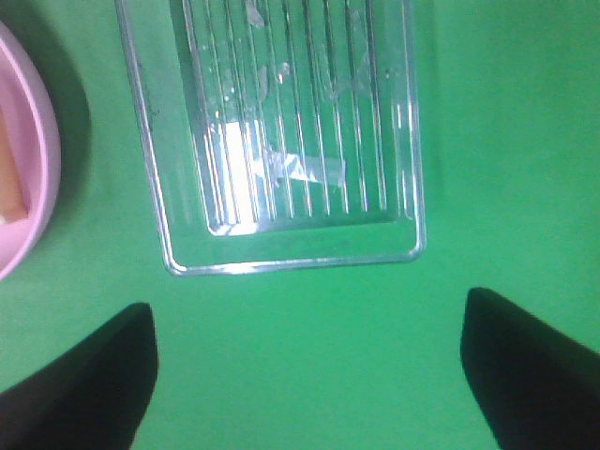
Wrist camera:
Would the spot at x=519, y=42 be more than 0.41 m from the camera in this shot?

no

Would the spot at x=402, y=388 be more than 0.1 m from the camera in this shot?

yes

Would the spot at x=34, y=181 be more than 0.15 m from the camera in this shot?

yes

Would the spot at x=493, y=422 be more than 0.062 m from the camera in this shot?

yes

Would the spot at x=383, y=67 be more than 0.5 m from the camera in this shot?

no

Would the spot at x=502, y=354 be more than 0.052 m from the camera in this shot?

yes

